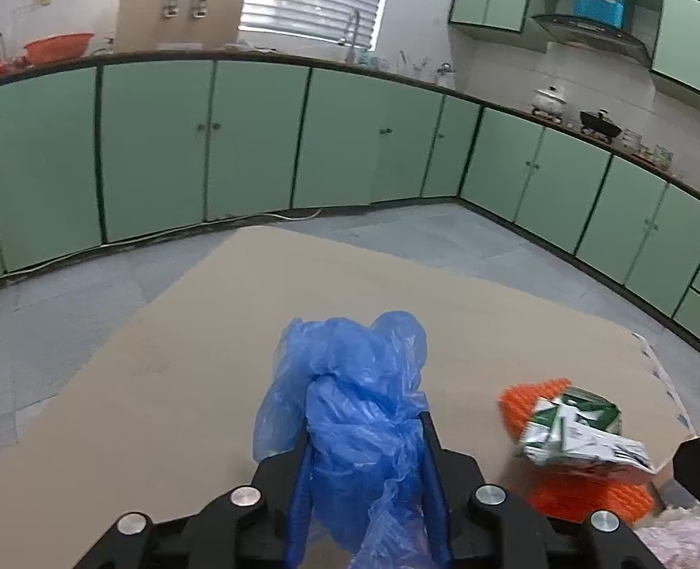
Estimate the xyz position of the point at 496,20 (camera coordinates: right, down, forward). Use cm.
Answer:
(95.9, -185.1, 203.8)

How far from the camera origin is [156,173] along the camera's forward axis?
4.163 ft

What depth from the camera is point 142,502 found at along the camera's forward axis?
0.501ft

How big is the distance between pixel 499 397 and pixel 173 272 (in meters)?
1.260

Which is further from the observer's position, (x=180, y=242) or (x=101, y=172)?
(x=180, y=242)

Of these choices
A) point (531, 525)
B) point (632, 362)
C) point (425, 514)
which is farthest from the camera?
point (632, 362)

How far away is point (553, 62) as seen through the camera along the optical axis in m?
2.179

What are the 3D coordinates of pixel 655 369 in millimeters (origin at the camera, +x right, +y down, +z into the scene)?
(347, 86, 326)

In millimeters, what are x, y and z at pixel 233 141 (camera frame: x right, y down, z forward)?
(-467, -578, 1416)

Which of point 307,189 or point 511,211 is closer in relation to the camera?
point 307,189

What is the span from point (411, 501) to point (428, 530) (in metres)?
0.014

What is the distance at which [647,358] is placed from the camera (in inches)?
13.49

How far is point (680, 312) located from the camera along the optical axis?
151.7 centimetres

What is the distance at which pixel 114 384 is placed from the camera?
217 mm

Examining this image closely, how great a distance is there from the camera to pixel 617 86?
187.5 centimetres

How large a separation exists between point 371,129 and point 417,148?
38.4 centimetres

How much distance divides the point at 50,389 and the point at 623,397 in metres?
1.136

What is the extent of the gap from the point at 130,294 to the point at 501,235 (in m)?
1.970

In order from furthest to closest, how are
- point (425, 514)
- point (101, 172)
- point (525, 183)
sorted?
1. point (525, 183)
2. point (101, 172)
3. point (425, 514)

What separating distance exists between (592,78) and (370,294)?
2.751 m

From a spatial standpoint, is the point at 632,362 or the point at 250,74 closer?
the point at 632,362

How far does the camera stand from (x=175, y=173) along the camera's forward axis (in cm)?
132.2

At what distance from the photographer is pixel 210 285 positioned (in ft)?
1.097
